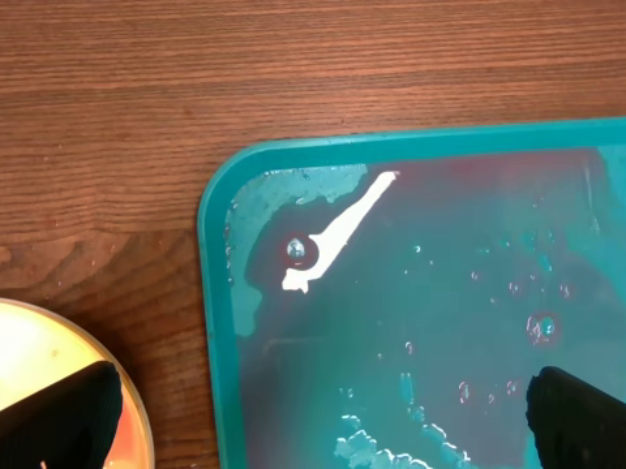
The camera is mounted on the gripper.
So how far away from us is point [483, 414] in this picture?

0.27 m.

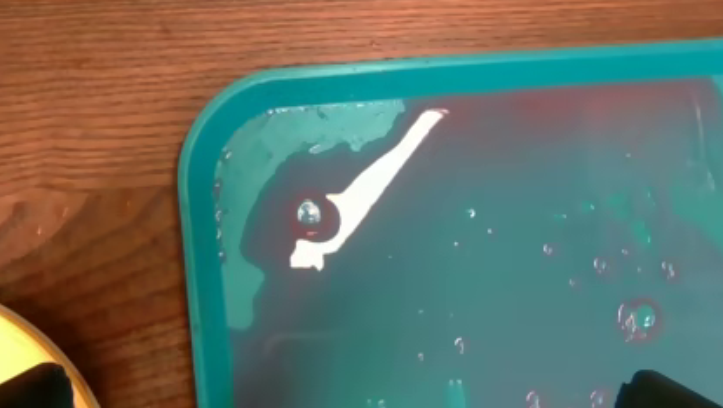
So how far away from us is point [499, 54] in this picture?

0.27 m.

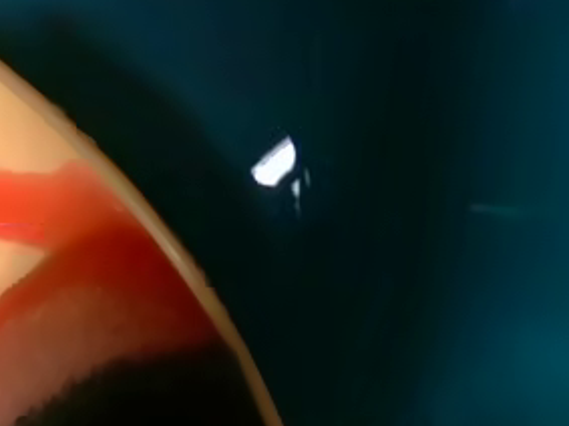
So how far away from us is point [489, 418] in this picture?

0.09 m.

